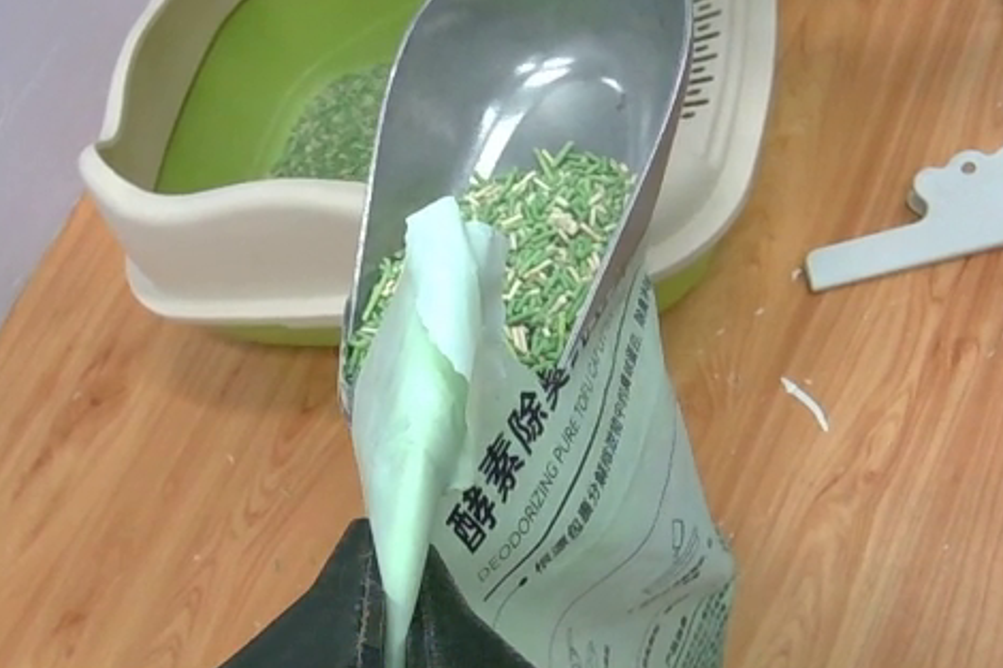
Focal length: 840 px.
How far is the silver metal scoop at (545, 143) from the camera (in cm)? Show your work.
Physical size ≈ 7.6 cm
Endpoints: (383, 112), (664, 166)
Size in the image = √((664 - 383)² + (166 - 112)²) = 286 px
Depth = focal length × physical size / size in the image = 840 × 7.6 / 286 = 22.3 cm
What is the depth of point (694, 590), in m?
0.256
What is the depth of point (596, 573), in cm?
20.2
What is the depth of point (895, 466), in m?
0.363
